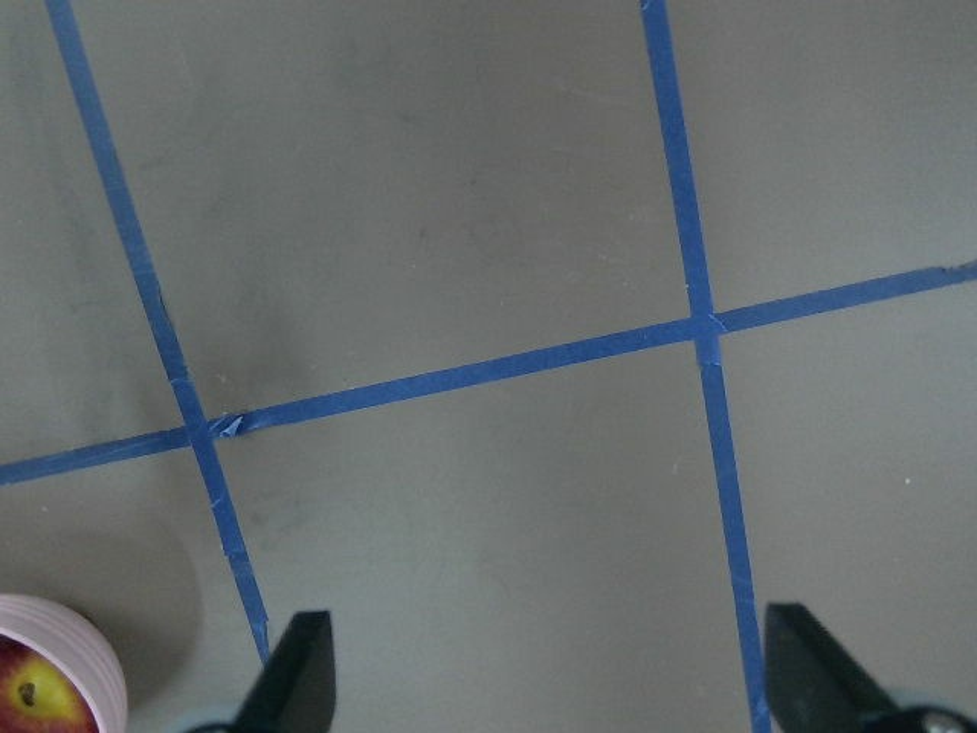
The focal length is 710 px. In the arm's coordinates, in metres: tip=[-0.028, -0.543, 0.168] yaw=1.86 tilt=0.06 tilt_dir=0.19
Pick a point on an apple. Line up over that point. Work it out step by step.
Apple: at (41, 701)
Where the gripper would land: (522, 432)
Error right in the image: about -0.214 m
Error up in the image: about -0.105 m
Image right, in the arm's axes = (cos(yaw), sin(yaw)) = (cos(1.86), sin(1.86)) = (-0.285, 0.958)
Image up, in the arm's axes = (-sin(yaw), cos(yaw)) = (-0.958, -0.285)
Move = error right * image right + error up * image up = -0.214 * (-0.285, 0.958) + (-0.105) * (-0.958, -0.285) = (0.162, -0.175) m
New position = tip + move = (-0.028, -0.543) + (0.162, -0.175) = (0.134, -0.718) m
Distance to move = sqrt(0.162^2 + (-0.175)^2) = 0.238 m
Already lined up (within 0.02 m)? 0.238 >= 0.02, so no
